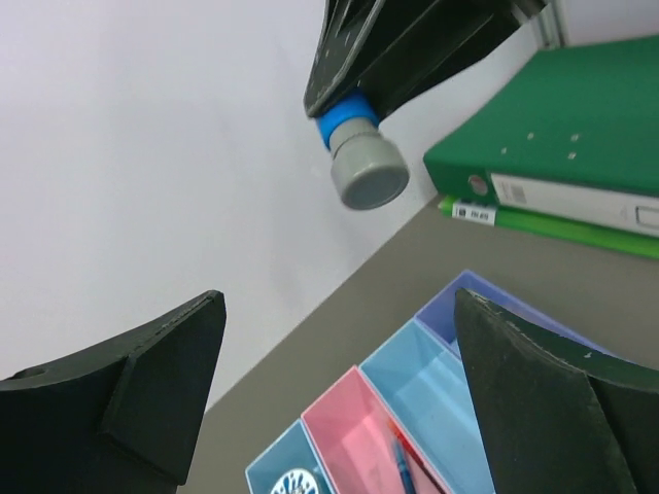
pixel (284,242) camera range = 553 mm.
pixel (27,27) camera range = 363 mm.
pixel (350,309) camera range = 569 mm.
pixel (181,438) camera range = 110 mm.
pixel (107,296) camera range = 474 mm.
